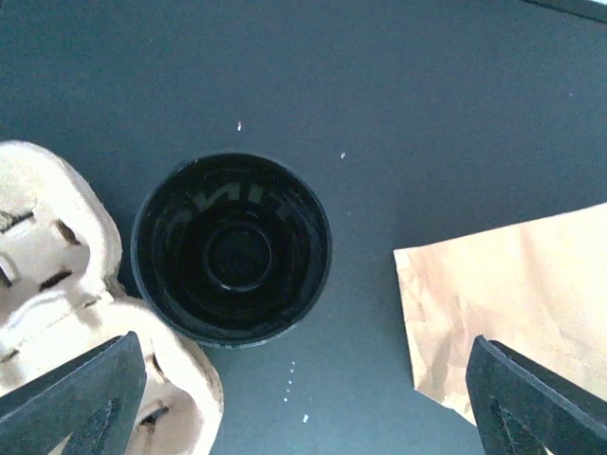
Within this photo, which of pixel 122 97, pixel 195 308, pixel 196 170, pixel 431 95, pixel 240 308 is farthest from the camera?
pixel 431 95

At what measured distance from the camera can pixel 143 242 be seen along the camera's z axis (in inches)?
6.60

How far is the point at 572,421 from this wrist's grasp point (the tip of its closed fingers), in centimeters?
5.6

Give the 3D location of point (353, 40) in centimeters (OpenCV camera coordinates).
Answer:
(4.2, -16.3, 31.7)

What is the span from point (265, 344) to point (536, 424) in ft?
0.739

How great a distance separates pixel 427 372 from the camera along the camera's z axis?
272mm

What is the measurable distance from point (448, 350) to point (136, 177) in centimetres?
25.2

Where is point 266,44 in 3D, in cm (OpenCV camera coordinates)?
(-3.1, -15.4, 30.5)

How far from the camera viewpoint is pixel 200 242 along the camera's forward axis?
9.66 inches

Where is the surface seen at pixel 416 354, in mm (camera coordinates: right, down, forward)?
(86, 96, 284)

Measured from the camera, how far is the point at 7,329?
194mm

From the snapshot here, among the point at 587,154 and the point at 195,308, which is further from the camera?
the point at 587,154

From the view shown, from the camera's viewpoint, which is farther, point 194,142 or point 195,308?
point 194,142

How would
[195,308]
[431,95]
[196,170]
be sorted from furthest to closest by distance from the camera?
[431,95] → [195,308] → [196,170]

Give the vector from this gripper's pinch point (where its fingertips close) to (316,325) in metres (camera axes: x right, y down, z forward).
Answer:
(0.008, 0.040, 0.187)

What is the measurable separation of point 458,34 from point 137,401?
0.374 m

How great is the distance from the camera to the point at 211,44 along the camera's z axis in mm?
298

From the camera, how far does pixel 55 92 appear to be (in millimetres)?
276

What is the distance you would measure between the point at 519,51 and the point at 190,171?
334mm

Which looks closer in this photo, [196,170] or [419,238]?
[196,170]

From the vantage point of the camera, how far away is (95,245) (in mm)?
205

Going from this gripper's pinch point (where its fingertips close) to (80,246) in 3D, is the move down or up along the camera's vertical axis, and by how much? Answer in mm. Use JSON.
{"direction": "up", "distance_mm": 22}

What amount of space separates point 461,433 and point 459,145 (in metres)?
0.236

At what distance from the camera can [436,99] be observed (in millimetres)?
322

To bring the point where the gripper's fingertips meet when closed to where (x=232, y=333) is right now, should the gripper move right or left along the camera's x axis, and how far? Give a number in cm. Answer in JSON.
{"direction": "left", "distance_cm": 3.4}

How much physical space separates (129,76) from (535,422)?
12.62 inches

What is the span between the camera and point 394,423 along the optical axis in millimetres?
283
